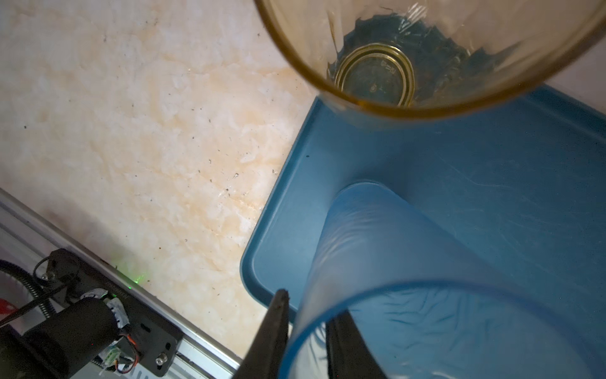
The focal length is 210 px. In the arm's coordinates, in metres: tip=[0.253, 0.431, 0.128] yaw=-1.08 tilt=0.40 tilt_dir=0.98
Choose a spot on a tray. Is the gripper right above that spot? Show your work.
Tray: pixel (502, 171)
Where the gripper would land: (328, 230)
Offset right in the picture ~ 0.136 m
Offset up in the picture ~ 0.054 m
Picture right, in the arm's axes = (cos(yaw), sin(yaw)) = (cos(-1.08), sin(-1.08)) = (0.471, -0.882)
Picture up, in the arm's axes = (-sin(yaw), cos(yaw)) = (0.882, 0.471)
Move = offset right * picture right + offset up * picture up = 0.136 * (0.471, -0.882) + 0.054 * (0.882, 0.471) = (0.112, -0.095) m
Target = tip + move = (0.253, 0.431) + (0.112, -0.095) = (0.365, 0.336) m
Length of the move = sqrt(0.112**2 + (-0.095)**2) = 0.147 m
Lined up (within 0.02 m)? 0.147 >= 0.02, so no
